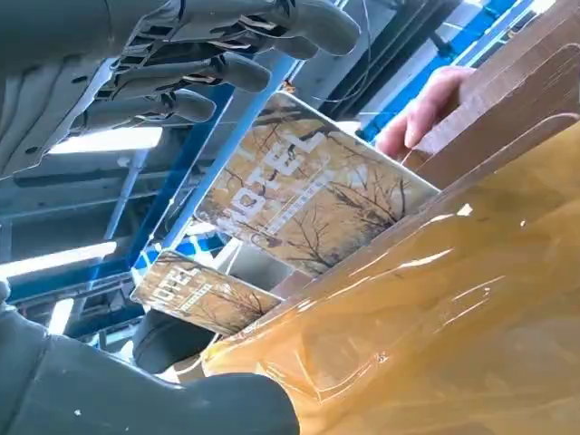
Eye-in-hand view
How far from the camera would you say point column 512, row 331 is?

About 81 mm

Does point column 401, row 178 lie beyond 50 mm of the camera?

Yes

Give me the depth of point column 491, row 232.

About 82 mm

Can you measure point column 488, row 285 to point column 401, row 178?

About 29 mm

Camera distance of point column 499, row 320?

About 83 mm

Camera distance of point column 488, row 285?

About 83 mm

